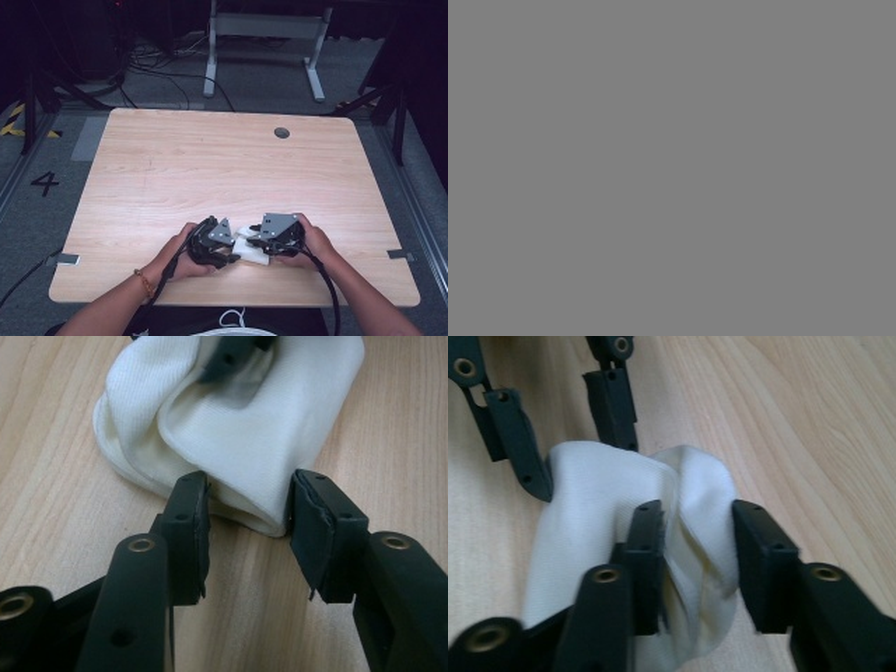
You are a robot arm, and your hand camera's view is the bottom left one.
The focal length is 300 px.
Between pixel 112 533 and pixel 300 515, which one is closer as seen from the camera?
pixel 300 515

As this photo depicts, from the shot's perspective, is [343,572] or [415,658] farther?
[343,572]

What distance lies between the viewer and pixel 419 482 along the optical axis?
0.116 m

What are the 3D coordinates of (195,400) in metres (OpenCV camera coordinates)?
(-0.008, -0.030, 0.089)

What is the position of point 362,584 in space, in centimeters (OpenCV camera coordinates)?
(3.1, 1.8, 6.8)

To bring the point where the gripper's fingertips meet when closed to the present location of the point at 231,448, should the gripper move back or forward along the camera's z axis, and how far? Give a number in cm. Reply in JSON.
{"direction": "back", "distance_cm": 2.4}

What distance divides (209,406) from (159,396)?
0.048ft

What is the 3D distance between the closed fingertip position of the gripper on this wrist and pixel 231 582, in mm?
28

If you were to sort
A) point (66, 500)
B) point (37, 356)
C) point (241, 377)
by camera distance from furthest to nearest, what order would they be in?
1. point (37, 356)
2. point (66, 500)
3. point (241, 377)

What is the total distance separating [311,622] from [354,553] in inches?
1.55

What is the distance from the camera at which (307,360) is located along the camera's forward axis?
0.092 meters

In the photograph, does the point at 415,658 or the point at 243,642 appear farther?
the point at 243,642

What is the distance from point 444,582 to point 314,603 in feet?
0.168

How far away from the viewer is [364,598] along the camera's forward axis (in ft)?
0.218

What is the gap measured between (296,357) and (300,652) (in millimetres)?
91

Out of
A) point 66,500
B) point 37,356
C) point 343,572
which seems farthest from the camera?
point 37,356

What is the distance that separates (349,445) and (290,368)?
0.048 m

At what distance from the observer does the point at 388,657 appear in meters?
0.056

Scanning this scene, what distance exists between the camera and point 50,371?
0.470 feet

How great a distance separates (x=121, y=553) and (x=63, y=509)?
66 mm

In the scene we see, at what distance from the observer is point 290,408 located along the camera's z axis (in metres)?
0.089

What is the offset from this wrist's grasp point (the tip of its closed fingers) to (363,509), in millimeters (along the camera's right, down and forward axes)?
(39, 0, 1)

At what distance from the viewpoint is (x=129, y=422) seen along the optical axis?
83 mm

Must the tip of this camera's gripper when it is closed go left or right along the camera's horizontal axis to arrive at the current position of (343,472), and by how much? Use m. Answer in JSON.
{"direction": "right", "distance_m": 0.035}

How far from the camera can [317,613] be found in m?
0.098

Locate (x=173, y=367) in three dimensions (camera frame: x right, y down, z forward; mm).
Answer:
(-14, -38, 85)

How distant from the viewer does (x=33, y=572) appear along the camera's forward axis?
0.106 metres
